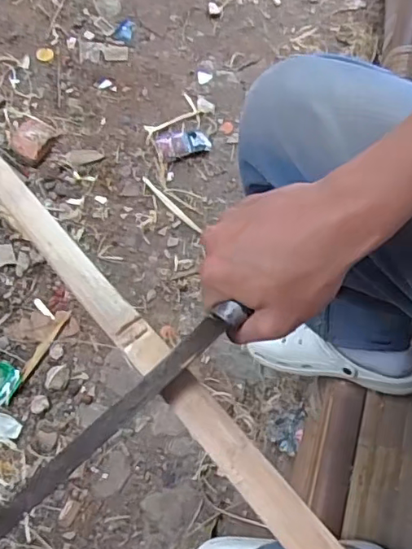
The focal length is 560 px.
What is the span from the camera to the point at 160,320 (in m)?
1.085

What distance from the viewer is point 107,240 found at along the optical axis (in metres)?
1.137

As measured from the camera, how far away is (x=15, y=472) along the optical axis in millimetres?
1004

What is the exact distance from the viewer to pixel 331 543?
0.298m

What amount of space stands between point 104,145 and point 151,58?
0.238m

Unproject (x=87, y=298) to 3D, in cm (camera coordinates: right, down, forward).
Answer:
(-8.0, 1.7, 37.6)

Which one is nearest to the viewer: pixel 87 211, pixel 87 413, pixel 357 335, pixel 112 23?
pixel 357 335

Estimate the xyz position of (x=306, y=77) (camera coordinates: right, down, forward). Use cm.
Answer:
(7.4, -14.5, 41.7)

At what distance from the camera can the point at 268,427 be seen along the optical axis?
1009 mm

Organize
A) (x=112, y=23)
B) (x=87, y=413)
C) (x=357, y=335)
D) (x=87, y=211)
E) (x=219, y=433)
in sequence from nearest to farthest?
(x=219, y=433)
(x=357, y=335)
(x=87, y=413)
(x=87, y=211)
(x=112, y=23)

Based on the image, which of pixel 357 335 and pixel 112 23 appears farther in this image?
pixel 112 23

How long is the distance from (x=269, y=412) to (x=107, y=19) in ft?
3.096

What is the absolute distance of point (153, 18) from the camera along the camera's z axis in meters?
1.292

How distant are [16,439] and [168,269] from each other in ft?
1.405

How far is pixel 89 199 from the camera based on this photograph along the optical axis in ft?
3.833

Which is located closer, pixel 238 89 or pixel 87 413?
pixel 87 413

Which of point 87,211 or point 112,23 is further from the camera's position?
point 112,23

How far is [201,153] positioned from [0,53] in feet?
1.669

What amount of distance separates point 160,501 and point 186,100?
825mm

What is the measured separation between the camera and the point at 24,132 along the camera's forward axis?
1.162m

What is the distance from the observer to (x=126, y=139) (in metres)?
1.206

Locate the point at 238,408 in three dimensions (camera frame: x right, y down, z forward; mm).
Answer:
(59, 246, 1015)

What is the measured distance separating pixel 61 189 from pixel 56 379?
396 mm
